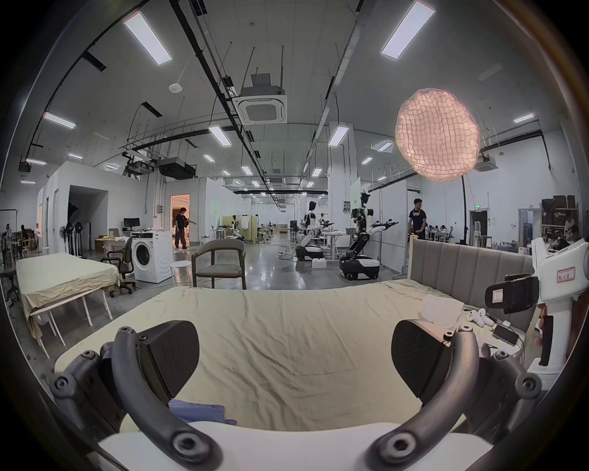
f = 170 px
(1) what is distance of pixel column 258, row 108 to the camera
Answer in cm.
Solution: about 280.6 cm
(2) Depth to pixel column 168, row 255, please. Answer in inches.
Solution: about 100.2 in
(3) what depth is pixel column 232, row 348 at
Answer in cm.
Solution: about 54.6 cm
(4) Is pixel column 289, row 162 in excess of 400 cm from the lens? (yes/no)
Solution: yes
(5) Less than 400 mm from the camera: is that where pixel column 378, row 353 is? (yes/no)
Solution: no
